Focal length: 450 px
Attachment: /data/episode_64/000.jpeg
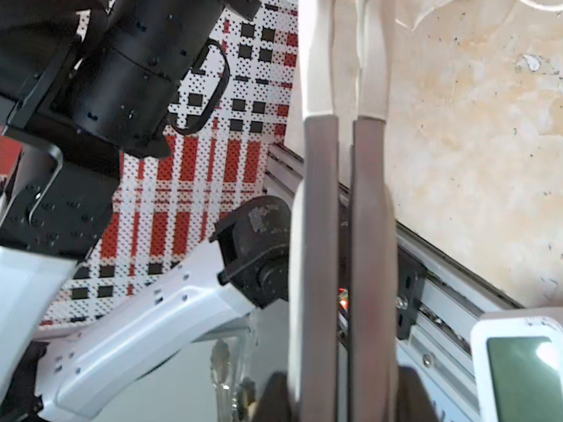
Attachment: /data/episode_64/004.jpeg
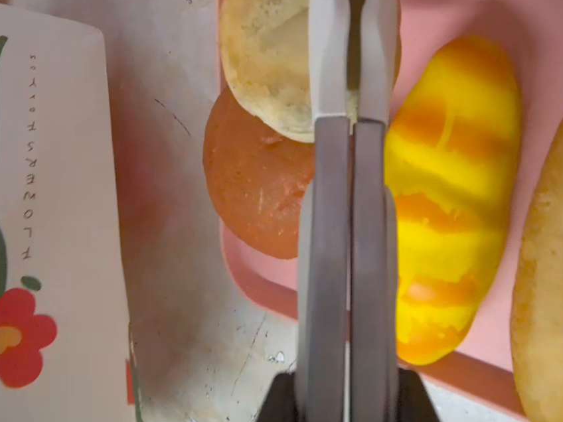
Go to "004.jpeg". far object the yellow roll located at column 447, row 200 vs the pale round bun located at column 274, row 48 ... The yellow roll.
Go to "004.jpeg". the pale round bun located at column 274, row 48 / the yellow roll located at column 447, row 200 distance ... 80 mm.
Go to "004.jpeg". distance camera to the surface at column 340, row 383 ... 83 mm.
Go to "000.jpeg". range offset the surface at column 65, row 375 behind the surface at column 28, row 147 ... 122 mm.
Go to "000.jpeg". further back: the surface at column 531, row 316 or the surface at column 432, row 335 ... The surface at column 432, row 335.
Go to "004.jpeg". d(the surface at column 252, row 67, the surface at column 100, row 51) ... 226 mm.
